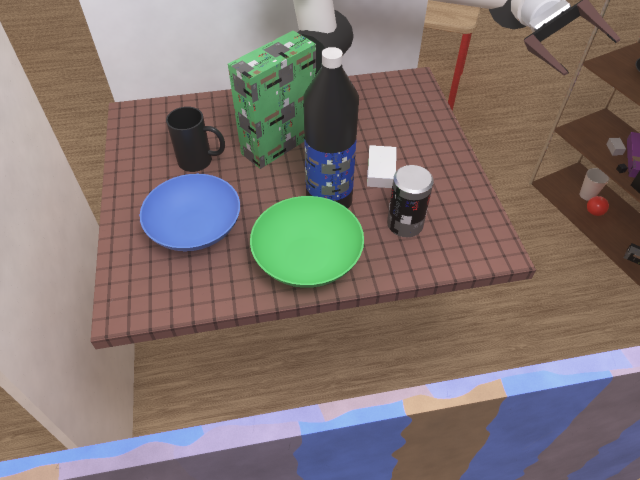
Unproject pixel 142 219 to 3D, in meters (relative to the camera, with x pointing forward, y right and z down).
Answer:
(0.964, -0.308, -0.036)

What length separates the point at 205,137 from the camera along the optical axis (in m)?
1.064

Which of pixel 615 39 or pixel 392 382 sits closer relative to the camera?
pixel 615 39

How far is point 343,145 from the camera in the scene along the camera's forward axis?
90.0cm

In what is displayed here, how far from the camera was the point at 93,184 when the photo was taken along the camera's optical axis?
7.175 ft

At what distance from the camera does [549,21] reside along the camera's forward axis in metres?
0.971

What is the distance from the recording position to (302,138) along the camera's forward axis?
1143 millimetres

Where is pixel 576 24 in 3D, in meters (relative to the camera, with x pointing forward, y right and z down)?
(2.914, 1.345, -1.130)

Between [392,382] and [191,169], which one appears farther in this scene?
[392,382]

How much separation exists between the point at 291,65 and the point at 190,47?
0.398 metres

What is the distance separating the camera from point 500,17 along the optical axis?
42.36 inches

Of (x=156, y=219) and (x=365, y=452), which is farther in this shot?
(x=156, y=219)

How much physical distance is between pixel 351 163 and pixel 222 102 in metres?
0.430

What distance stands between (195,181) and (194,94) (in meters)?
0.313

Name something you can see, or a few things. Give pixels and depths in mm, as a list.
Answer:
- can [409, 200]: 915 mm

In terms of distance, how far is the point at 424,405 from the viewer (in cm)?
40.5

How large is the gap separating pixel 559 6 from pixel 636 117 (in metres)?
1.773

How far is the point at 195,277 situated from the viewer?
0.941 meters
